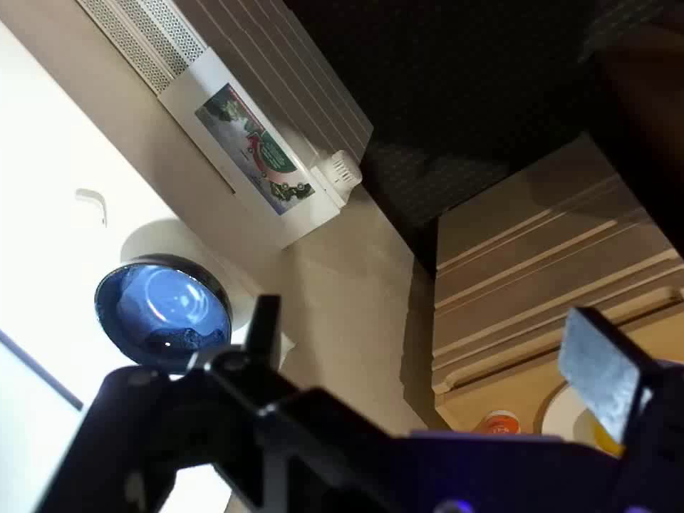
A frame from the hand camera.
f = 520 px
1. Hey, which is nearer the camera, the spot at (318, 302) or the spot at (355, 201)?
The spot at (318, 302).
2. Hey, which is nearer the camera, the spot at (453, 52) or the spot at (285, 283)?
The spot at (285, 283).
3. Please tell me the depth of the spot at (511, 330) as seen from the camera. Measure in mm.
Approx. 814 millimeters.
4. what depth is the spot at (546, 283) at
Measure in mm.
Approx. 852 millimeters.
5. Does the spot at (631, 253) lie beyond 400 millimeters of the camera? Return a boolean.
True
